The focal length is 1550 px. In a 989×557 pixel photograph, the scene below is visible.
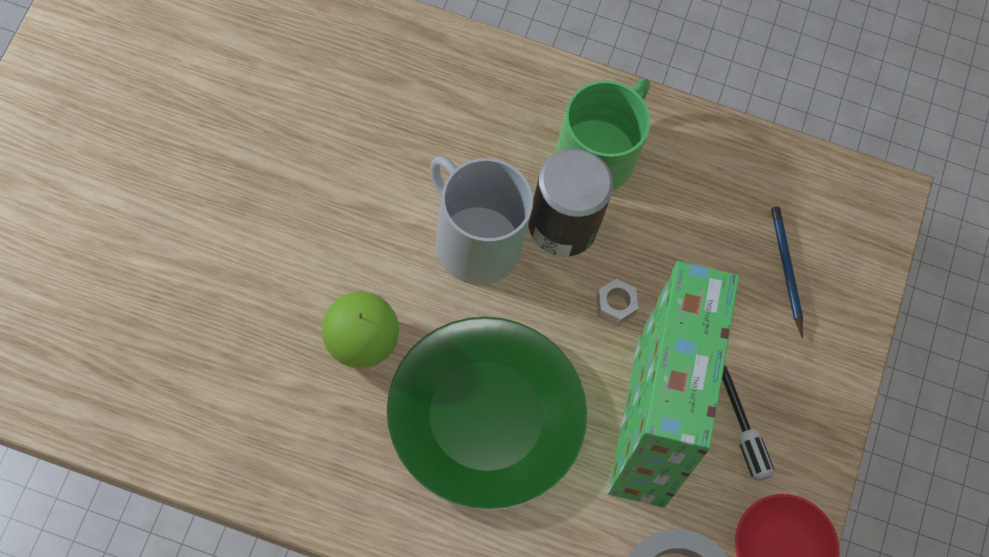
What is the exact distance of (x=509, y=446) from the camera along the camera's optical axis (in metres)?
1.530

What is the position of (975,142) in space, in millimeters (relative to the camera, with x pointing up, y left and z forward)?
(229, -810, 2612)

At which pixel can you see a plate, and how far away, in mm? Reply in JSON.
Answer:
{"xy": [487, 413], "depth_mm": 1541}

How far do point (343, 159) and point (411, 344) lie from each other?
8.60 inches

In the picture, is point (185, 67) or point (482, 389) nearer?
point (482, 389)

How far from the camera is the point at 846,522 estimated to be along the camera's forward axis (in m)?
2.343

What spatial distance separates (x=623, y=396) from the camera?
156.4 cm

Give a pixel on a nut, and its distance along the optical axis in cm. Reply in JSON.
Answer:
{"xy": [620, 291], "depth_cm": 159.4}

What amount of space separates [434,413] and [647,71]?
121.9cm

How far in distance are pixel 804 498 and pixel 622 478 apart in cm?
18.9

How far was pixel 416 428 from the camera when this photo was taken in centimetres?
152.2

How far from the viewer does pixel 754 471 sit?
5.011 feet

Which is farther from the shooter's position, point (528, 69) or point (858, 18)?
point (858, 18)

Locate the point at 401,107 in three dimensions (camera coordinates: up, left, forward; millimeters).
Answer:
(184, 100, 1666)

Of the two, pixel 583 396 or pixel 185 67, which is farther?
pixel 185 67

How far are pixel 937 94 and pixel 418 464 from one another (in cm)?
149.2

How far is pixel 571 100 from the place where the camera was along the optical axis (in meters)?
1.589

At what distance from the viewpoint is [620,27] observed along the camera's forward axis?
8.657 ft

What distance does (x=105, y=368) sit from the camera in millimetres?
1529
